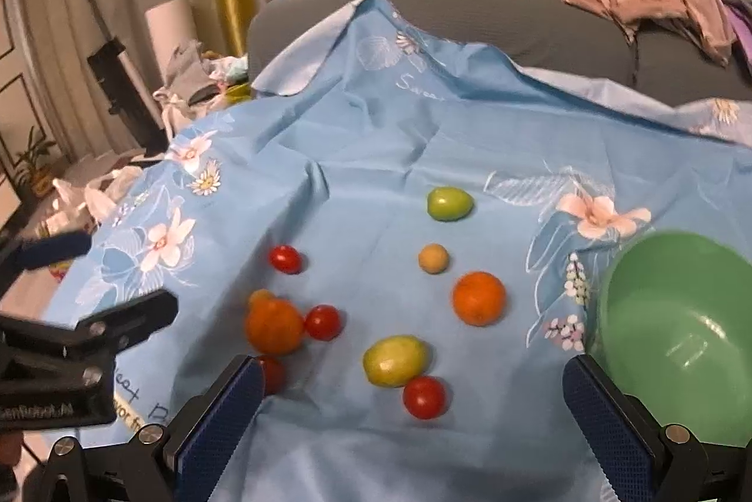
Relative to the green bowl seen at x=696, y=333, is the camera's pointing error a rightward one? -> No
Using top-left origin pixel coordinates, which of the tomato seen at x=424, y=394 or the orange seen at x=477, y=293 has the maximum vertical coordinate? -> The tomato
